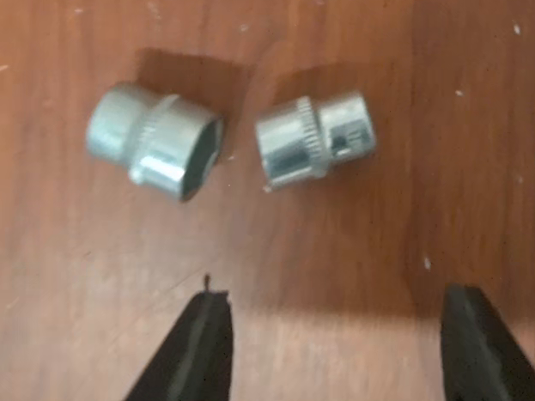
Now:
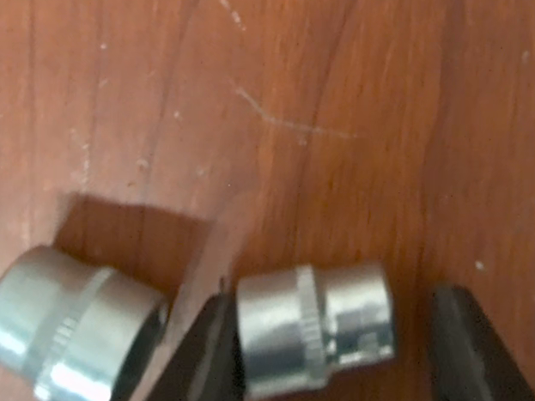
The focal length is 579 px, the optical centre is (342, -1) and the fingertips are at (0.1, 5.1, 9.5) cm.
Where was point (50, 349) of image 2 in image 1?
[137, 145]
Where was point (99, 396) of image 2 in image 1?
[175, 174]
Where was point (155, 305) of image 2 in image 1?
[212, 118]
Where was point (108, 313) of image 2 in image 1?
[178, 120]
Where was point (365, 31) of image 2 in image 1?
out of view
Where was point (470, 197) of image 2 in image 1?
[449, 40]
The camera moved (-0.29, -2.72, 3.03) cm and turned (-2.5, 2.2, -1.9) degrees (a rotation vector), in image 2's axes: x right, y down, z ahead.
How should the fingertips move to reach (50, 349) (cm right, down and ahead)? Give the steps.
Same point in image 1: (137, 145)
Lens distortion: small
Corrected for the turn = (137, 145) rotated by (2.5, -2.2, 1.9) degrees = (109, 113)
Shift in y = 113 - 349 = -236 px
Pixels from centre = 113 - (-1) = 114 px
Depth = (focal length * move down - pixels from centre * move ahead) / shift = (579 * (-2.72) - 114 * 3.03) / (-236) = (-1574.88 - 345.42) / (-236) = -1920.3 / (-236) = 8.1 cm
Right of the camera ~ -4.1 cm
Down from the camera ~ 4.6 cm
Offset = (right, down, depth) - fingertips = (-4.1, 4.6, 8.1) - (0.1, 5.1, 9.5) = (-4.2, -0.5, -1.4) cm
Between the fingers? maybe
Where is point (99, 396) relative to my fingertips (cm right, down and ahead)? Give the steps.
Same point in image 1: (175, 174)
Lens distortion: small
Corrected for the turn = (175, 174) rotated by (2.5, -2.2, 1.9) degrees = (147, 143)
Shift in y = 143 - 396 = -253 px
Pixels from centre = 143 - (-1) = 144 px
Depth = (focal length * move down - pixels from centre * move ahead) / shift = (579 * (-2.72) - 144 * 3.03) / (-253) = (-1574.88 - 436.32) / (-253) = -2011.2 / (-253) = 7.9 cm
Right of the camera ~ -3.3 cm
Down from the camera ~ 5.1 cm
Offset = (right, down, depth) - fingertips = (-3.3, 5.1, 7.9) - (0.1, 5.1, 9.5) = (-3.4, 0.0, -1.6) cm
Between the fingers? maybe
